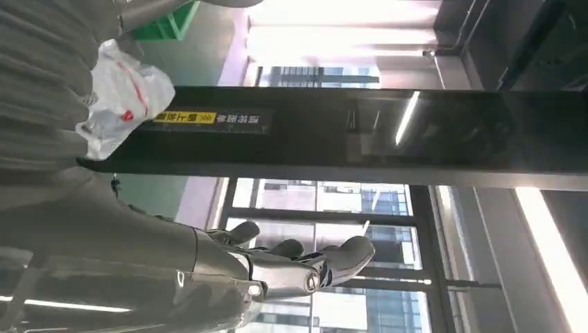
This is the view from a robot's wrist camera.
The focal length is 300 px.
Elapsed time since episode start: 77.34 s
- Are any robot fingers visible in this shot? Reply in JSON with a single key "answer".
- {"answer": "yes"}
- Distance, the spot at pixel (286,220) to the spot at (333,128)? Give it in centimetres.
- 274.7 cm
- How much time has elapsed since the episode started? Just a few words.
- 77.34 s
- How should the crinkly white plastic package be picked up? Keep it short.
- Gently, with a light pinch
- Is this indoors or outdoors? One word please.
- Indoors
